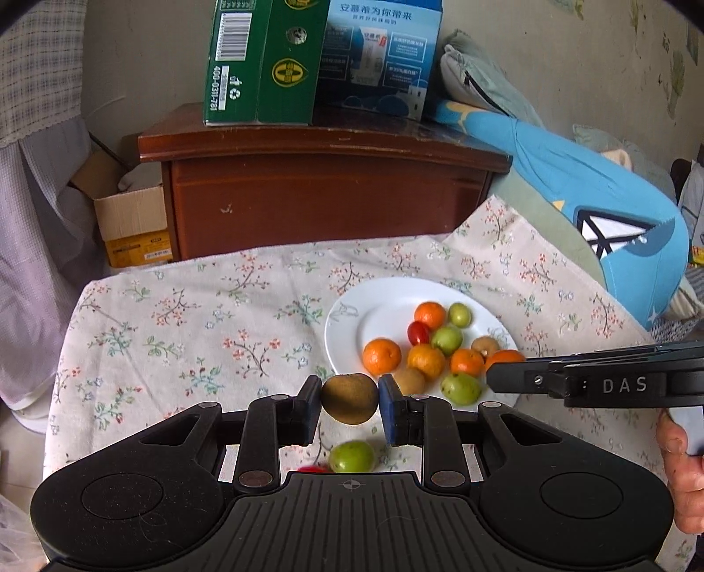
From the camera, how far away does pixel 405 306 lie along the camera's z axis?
1.204 feet

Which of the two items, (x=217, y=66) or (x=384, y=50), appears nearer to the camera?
(x=217, y=66)

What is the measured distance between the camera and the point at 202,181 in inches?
12.43

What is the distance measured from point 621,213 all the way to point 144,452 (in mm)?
446

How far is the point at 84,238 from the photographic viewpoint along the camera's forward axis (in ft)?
1.242

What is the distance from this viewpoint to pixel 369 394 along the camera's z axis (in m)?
0.147

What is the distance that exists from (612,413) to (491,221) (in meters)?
0.311

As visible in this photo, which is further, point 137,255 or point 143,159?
point 137,255

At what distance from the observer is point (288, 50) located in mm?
248

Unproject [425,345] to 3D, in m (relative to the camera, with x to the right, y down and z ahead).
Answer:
(0.064, 0.036, 0.287)

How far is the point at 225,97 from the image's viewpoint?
26.2 cm

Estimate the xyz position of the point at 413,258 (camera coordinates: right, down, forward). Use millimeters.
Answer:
(85, -64, 454)

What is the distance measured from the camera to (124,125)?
1.688 ft

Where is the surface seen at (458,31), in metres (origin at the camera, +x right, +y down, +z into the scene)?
(0.266, -0.692, 0.585)

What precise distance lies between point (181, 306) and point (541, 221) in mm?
468

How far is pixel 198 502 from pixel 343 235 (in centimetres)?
41.0

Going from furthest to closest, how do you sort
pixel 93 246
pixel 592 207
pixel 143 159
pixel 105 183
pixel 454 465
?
pixel 105 183 → pixel 93 246 → pixel 592 207 → pixel 143 159 → pixel 454 465

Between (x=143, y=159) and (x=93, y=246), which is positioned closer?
(x=143, y=159)

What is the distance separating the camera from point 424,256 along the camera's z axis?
46.1 cm

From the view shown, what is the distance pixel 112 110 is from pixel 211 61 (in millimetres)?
496

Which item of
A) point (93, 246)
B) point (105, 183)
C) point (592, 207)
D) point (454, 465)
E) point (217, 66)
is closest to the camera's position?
point (454, 465)

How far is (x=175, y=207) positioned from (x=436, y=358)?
32.2 centimetres

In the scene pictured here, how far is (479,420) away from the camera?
0.314ft
